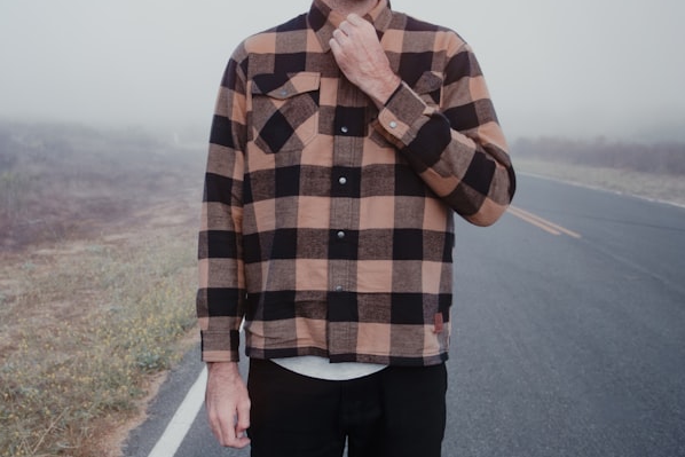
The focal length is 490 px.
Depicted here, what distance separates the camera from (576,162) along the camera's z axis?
85.1ft

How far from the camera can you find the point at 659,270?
6.79 metres

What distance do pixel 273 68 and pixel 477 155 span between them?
63cm

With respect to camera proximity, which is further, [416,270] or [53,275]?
[53,275]

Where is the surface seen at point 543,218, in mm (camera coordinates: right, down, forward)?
(3835, -211, 10523)

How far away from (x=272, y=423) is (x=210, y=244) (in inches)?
21.5

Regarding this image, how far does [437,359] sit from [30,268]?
6736 millimetres

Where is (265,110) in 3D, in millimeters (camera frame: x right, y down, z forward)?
(-236, -349, 1433)

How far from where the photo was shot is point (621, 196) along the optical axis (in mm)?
13925

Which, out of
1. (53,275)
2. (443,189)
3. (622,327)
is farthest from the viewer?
(53,275)

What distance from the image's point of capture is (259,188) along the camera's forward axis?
143 cm

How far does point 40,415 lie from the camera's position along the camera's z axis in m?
3.01

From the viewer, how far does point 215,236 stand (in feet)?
4.68

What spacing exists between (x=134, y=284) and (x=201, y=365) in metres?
2.39

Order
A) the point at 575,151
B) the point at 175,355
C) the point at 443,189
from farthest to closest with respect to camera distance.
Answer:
the point at 575,151 > the point at 175,355 > the point at 443,189

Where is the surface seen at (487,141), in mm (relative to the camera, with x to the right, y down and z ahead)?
(384, -241, 1442)

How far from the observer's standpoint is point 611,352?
4452 mm

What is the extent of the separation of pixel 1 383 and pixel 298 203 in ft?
10.9

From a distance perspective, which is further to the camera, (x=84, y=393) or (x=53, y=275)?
(x=53, y=275)

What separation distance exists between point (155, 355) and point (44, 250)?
496 centimetres

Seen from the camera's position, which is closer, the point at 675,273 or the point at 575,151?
the point at 675,273

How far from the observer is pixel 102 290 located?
5.70 m

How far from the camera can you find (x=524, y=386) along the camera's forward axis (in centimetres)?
380
